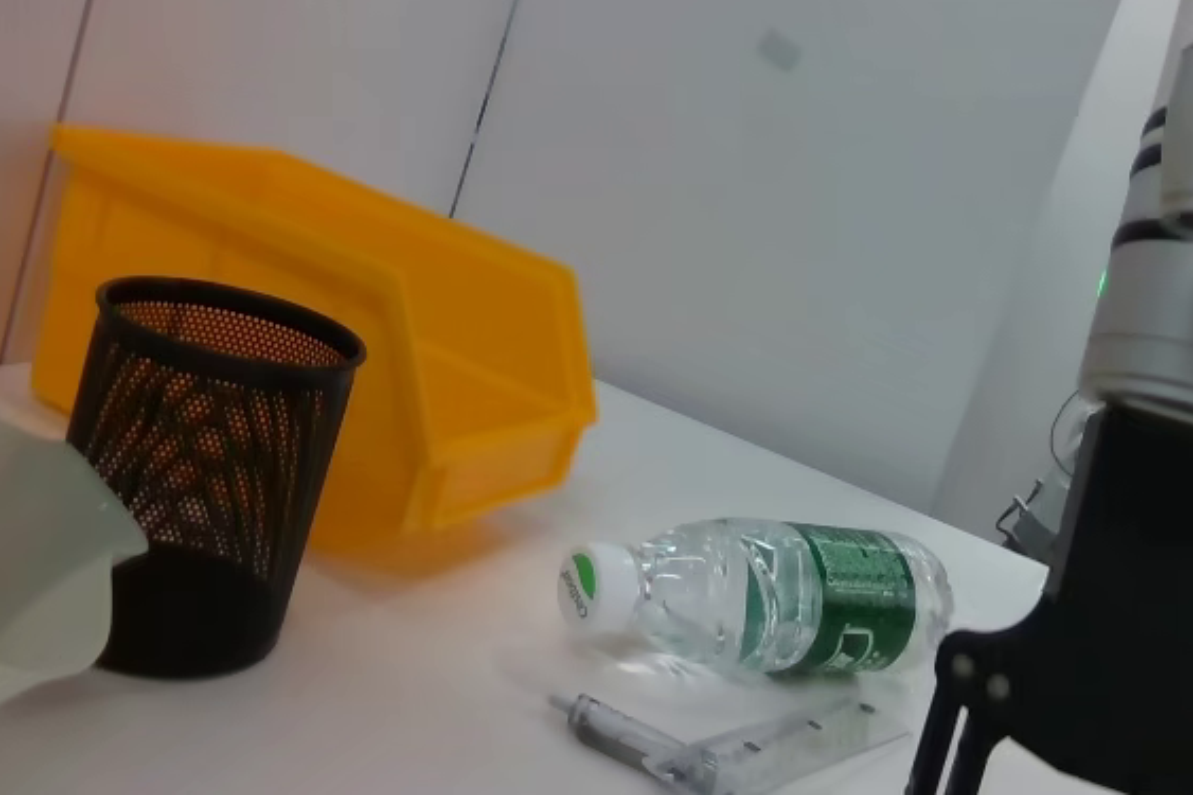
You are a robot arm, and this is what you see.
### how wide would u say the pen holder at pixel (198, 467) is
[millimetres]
67mm.

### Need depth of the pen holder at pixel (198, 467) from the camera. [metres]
0.38m.

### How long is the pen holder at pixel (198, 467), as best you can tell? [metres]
0.13m.

